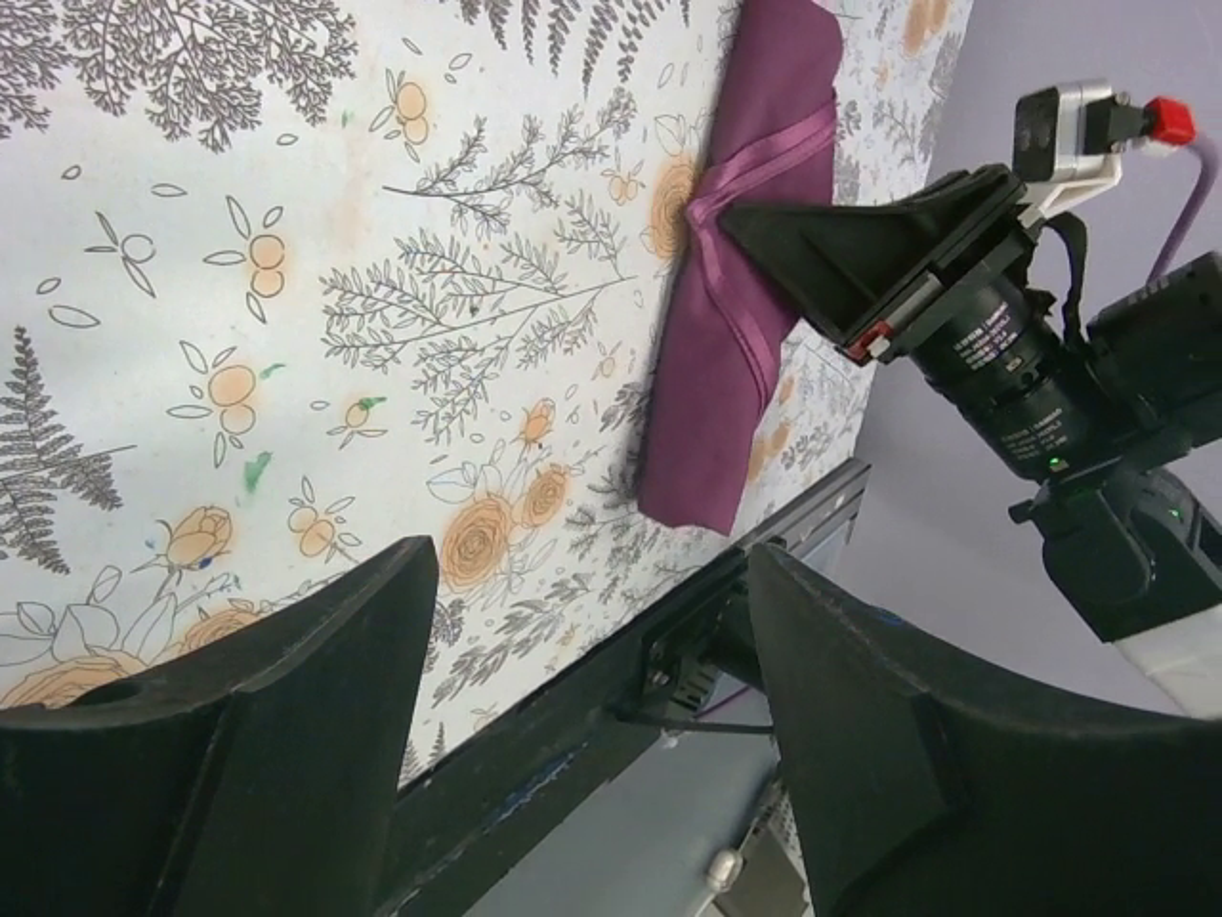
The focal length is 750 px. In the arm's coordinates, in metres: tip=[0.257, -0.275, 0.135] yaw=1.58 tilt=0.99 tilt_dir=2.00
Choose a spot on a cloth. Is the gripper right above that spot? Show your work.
Cloth: at (774, 125)
Where the gripper would land: (259, 407)
Offset right in the picture ≈ 0.242 m
Offset up in the picture ≈ 0.055 m
Picture right, in the arm's axes = (cos(yaw), sin(yaw)) = (cos(1.58), sin(1.58)) = (-0.009, 1.000)
Picture up, in the arm's axes = (-sin(yaw), cos(yaw)) = (-1.000, -0.009)
Move = offset right * picture right + offset up * picture up = 0.242 * (-0.009, 1.000) + 0.055 * (-1.000, -0.009) = (-0.057, 0.242) m
Target = tip + move = (0.257, -0.275) + (-0.057, 0.242) = (0.200, -0.033) m
Length of the move = sqrt((-0.057)^2 + 0.242^2) = 0.249 m
Lined up (within 0.02 m)? 0.249 >= 0.02, so no
